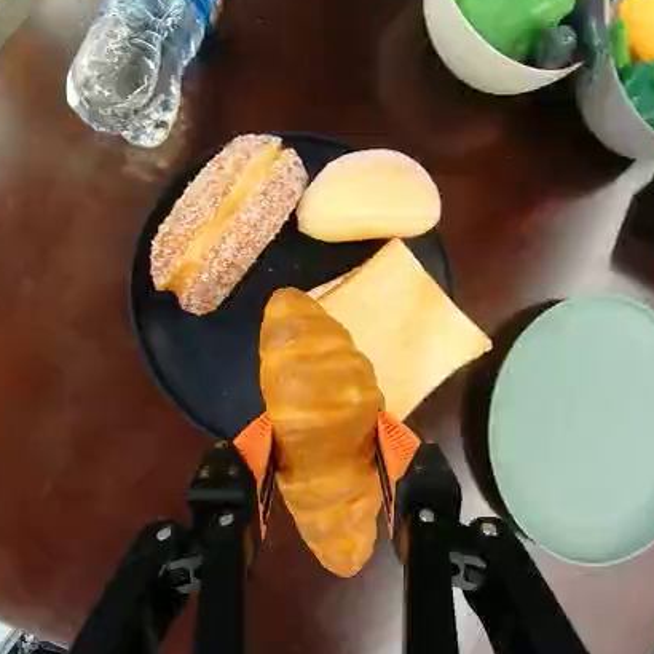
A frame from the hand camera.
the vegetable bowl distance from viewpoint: 33.1 cm.
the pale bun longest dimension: 10.3 cm.
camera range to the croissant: 16.4 cm.
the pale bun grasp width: 5.9 cm.
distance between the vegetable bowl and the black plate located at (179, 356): 42.8 cm.
